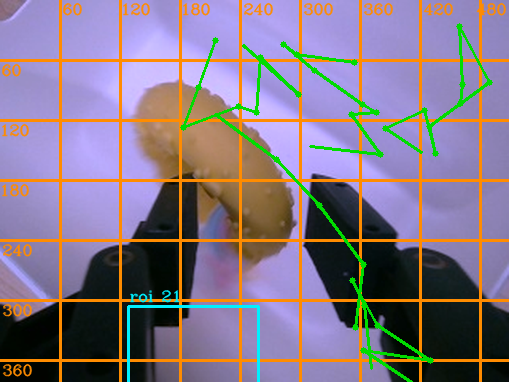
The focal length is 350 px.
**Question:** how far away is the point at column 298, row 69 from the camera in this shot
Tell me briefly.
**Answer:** 239 mm.

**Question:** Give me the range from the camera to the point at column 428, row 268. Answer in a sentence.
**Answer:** The point at column 428, row 268 sits about 70 mm away.

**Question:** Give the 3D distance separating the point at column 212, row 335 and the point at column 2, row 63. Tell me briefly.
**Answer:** Roughly 201 mm in a straight line.

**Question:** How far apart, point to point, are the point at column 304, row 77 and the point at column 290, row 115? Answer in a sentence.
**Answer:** It comes to 27 mm.

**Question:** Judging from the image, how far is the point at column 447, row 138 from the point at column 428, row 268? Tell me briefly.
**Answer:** Estimated: 172 mm.

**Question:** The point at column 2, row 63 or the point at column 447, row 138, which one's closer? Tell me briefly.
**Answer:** The point at column 2, row 63, I think.

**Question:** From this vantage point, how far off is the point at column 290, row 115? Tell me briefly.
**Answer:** Maybe 243 mm.

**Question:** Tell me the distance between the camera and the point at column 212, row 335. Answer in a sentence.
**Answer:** It's about 217 mm away.

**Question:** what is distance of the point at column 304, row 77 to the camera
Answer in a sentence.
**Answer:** I'd say 239 mm.

